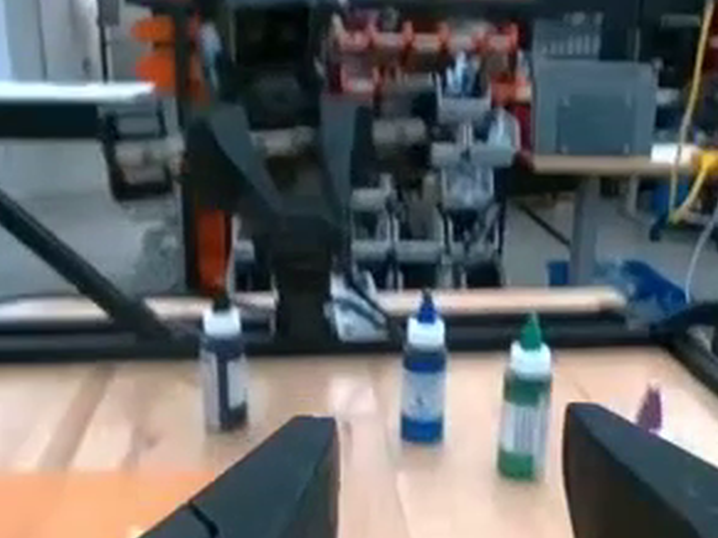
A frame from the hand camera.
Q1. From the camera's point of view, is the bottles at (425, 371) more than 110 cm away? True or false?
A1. false

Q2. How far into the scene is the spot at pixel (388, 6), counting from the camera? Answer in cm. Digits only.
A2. 212.5

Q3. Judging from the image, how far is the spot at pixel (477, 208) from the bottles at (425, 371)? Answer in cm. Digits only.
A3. 174.7

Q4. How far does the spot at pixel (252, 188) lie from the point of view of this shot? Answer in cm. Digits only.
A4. 39.5

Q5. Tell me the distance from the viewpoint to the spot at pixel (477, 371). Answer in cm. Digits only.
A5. 73.2

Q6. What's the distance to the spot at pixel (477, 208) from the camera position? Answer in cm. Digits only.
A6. 229.0

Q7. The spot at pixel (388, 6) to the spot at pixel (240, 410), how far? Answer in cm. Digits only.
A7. 171.3

